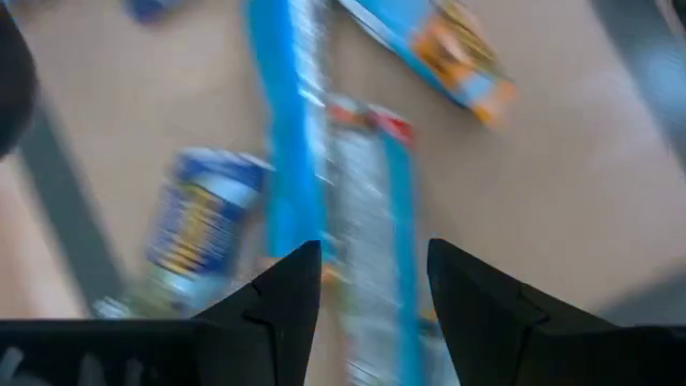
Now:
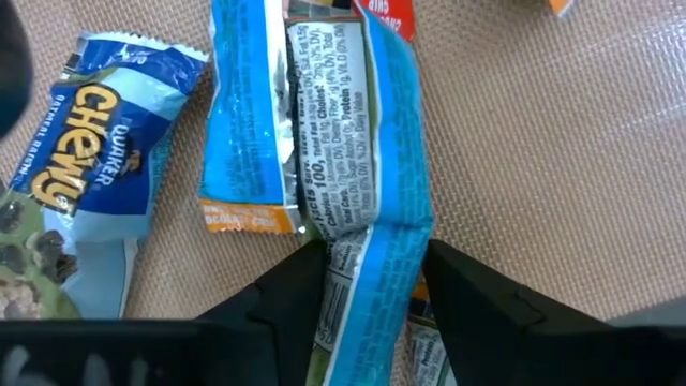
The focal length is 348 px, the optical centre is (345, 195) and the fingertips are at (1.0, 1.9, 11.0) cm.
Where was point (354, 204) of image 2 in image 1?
[379, 249]
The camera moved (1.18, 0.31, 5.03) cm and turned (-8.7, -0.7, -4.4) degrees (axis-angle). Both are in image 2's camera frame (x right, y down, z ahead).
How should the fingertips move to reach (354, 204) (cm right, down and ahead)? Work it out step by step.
Match in image 1: (379, 249)
Lens distortion: small
Corrected for the turn = (379, 249) rotated by (8.7, 0.7, 4.4) degrees = (381, 198)
Disparity in x = 381 − 354 = 27 px
Pixels from centre = 381 − 345 = 36 px
Depth = (focal length × move right − pixels from centre × move ahead) ÷ disparity = (348 × 1.18 − 36 × 5.03) ÷ 27 = (410.64 − 181.08) ÷ 27 = 229.56 ÷ 27 = 8.5 cm
Right of the camera = (x − centre x) × depth ÷ focal length = (354 − 345) × 8.5 ÷ 348 = 0.2 cm
Down from the camera = (y − centre y) × depth ÷ focal length = (204 − 195) × 8.5 ÷ 348 = 0.2 cm
Offset = (right, down, depth) − fingertips = (0.2, 0.2, 8.5) − (1.0, 1.9, 11.0) = (-0.8, -1.7, -2.5) cm
Between the fingers? no
